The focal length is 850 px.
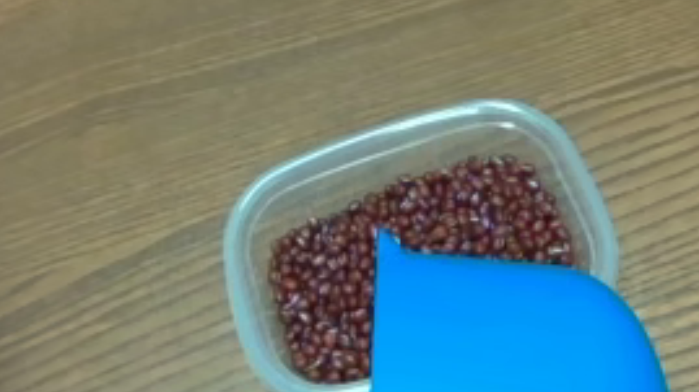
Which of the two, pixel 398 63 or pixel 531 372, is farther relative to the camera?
pixel 398 63

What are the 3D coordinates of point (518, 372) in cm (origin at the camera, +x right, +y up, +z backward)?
(1.8, -1.9, -9.0)

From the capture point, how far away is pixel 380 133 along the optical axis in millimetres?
381

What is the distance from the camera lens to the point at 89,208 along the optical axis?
47.2cm

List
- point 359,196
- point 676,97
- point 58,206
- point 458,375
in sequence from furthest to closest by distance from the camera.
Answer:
point 58,206 > point 676,97 > point 359,196 > point 458,375

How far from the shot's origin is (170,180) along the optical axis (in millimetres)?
472

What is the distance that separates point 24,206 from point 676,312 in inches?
13.86

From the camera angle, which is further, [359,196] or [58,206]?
[58,206]

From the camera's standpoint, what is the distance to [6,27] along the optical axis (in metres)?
0.542

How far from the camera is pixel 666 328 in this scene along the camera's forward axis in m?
0.390

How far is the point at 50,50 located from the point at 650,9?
358mm

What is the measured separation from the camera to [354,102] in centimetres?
47.6

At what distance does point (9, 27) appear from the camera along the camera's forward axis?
0.542 meters

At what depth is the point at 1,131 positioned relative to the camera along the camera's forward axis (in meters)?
0.506

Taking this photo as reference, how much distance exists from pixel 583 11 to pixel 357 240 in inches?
7.92

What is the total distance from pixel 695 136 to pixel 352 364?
219 millimetres

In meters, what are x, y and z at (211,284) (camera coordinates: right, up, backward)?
(-0.071, -0.046, -0.440)

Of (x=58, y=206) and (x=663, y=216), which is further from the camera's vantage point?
(x=58, y=206)

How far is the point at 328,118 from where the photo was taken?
18.67 inches

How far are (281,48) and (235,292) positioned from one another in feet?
0.634

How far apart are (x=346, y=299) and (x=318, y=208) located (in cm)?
4.7

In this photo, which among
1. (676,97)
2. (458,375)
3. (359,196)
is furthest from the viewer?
(676,97)

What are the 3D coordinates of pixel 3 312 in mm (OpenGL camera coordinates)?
(-182, -62, -452)
